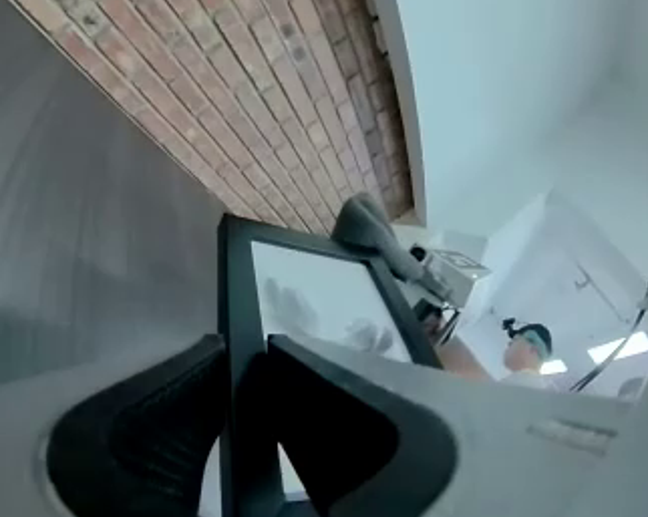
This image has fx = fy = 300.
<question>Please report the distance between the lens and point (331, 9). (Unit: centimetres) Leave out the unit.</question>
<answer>61.4</answer>
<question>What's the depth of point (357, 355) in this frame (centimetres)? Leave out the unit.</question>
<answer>10.5</answer>
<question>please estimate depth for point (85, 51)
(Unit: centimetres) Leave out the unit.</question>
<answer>40.8</answer>
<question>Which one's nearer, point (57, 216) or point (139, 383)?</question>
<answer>point (139, 383)</answer>
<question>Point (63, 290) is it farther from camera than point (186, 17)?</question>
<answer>No</answer>
